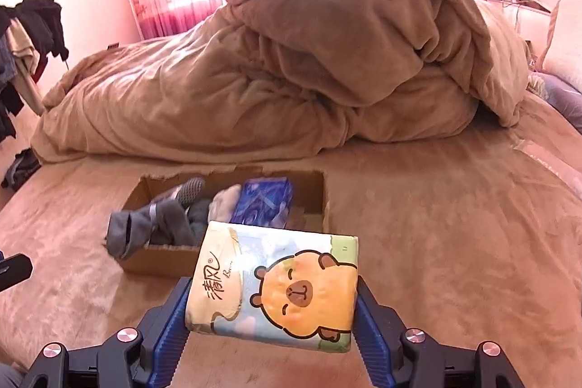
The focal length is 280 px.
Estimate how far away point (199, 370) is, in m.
0.232
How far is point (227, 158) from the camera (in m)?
0.482
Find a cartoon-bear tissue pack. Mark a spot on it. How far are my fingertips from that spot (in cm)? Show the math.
Where the fingertips would meet: pixel (272, 284), depth ≈ 12.9 cm
Cartoon-bear tissue pack: pixel (280, 287), depth ≈ 9.8 cm
Forward = object depth - fingertip depth = 9.8 - 12.9 = -3.1 cm
Right of the fingertips ≈ 0.3 cm
Down from the fingertips ≈ -0.8 cm
Distance = sqrt(forward^2 + right^2 + down^2) = sqrt((-3.1)^2 + 0.3^2 + (-0.8)^2) = 3.2 cm
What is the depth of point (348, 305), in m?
0.094
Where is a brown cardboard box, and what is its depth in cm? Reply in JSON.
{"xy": [155, 260], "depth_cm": 28.1}
